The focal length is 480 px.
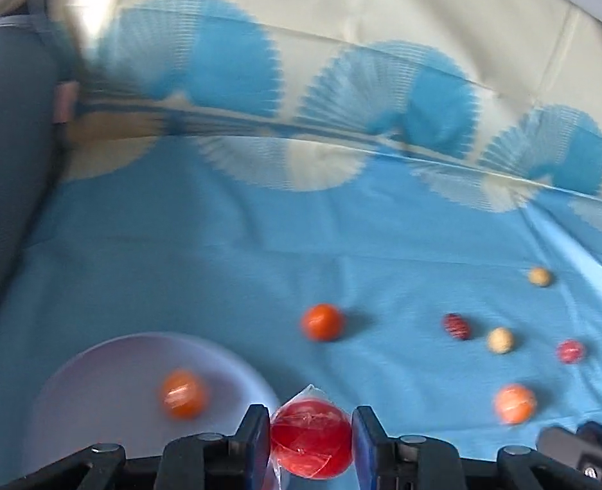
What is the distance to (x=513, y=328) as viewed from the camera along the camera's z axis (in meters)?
0.51

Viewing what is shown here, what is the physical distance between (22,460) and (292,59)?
550 millimetres

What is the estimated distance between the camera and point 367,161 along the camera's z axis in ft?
2.21

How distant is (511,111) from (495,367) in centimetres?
41.3

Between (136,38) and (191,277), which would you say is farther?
(136,38)

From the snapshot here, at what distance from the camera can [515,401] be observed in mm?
407

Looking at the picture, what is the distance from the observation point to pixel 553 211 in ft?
2.30

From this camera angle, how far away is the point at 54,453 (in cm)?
29.9

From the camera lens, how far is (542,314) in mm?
537

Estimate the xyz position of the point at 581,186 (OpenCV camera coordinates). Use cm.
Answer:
(50.0, -11.9, 75.0)

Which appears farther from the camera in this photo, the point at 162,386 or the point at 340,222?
the point at 340,222

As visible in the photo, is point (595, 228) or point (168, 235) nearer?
point (168, 235)

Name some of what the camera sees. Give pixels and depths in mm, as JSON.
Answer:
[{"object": "date", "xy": [456, 325], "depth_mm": 483}, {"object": "pale plate", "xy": [96, 386], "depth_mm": 353}, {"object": "patterned cloth", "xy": [392, 232], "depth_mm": 590}, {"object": "red wrapped fruit", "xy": [309, 439], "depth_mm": 127}, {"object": "tomato", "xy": [322, 322], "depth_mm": 447}, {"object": "small red fruit", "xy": [570, 351], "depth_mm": 481}]

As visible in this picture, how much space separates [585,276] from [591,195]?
0.778 ft

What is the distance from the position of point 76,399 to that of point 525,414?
40.5cm

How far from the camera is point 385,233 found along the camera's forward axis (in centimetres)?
58.5

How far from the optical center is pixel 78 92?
0.58 metres

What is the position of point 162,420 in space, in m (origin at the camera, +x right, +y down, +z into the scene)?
(-0.112, 0.137, 0.351)
